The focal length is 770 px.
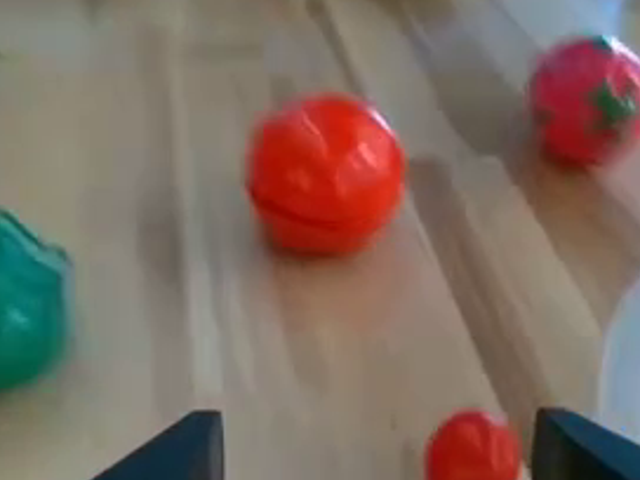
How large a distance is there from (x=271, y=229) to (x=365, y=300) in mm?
40

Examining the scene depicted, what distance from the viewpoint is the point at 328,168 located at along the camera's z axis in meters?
0.254

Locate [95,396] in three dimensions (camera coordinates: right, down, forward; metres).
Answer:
(-0.066, 0.046, 0.220)

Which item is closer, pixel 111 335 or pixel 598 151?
pixel 111 335

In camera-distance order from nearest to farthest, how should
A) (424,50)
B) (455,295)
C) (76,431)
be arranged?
(76,431)
(455,295)
(424,50)

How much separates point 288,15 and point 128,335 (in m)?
0.258

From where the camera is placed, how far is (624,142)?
0.984ft

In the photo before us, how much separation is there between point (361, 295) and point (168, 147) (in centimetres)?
11.9

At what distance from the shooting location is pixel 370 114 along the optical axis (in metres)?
0.272

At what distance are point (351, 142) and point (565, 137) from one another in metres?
0.097

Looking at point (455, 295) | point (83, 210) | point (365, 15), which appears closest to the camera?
point (455, 295)

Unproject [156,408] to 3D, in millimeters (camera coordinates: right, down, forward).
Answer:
(-47, 49, 217)

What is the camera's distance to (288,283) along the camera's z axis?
0.861 feet

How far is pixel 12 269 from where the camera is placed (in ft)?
0.687

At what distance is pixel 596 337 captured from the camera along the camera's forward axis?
24.7 centimetres

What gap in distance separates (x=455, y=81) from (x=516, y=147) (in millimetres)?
64

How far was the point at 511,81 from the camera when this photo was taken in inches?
15.25

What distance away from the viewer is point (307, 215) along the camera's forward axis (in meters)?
0.254

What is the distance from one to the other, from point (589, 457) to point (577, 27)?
0.401 meters

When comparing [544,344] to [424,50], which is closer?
[544,344]

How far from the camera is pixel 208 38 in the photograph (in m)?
0.413

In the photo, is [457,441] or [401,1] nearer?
[457,441]

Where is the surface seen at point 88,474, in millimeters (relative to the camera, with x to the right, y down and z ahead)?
(-62, 63, 199)
